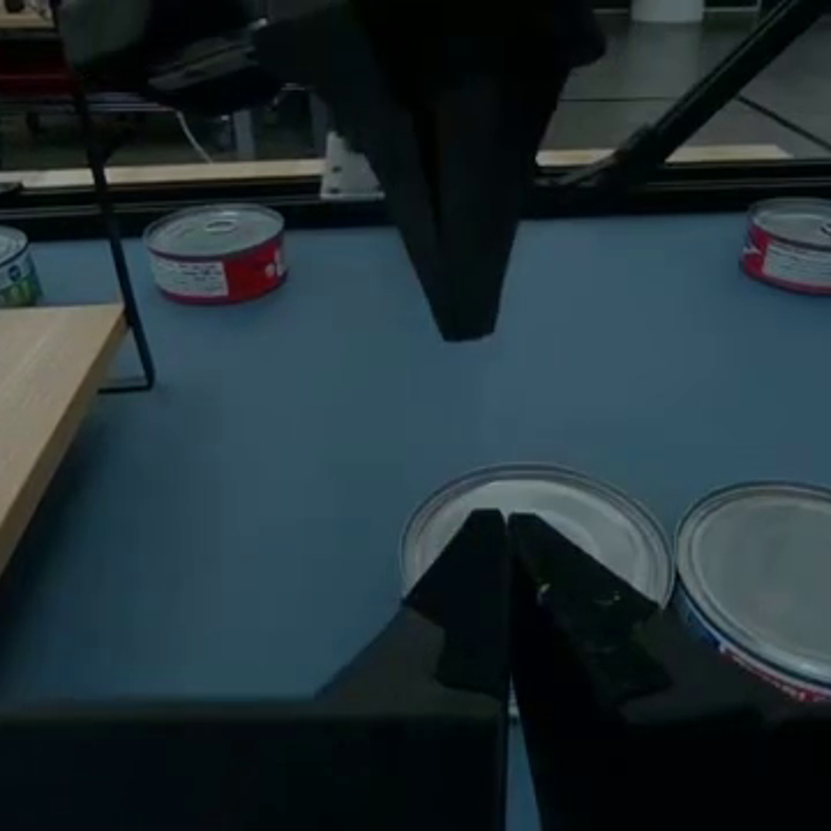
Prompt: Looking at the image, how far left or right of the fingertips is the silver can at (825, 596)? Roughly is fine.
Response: From here, 10 cm right.

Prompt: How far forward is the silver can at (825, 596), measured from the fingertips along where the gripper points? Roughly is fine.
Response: Roughly 10 cm.

